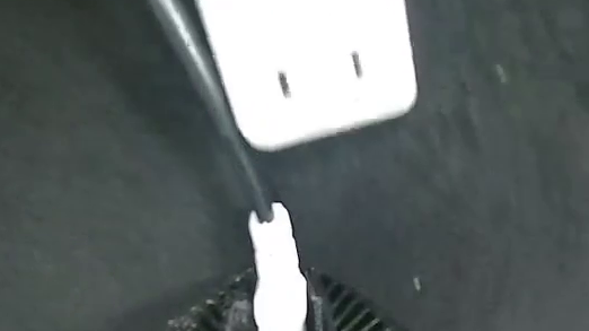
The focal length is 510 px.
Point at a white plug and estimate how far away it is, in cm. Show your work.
Location: (308, 37)
Edge pixels: (214, 54), (408, 27)
Span in the image = sqrt((408 - 214)^2 + (54 - 27)^2) = 196 px
Real span ≈ 3.0 cm
Depth = focal length * real span / span in the image = 510 * 3.0 / 196 = 7.8 cm
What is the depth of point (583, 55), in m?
0.103
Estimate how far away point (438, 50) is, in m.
0.098
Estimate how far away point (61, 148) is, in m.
0.097
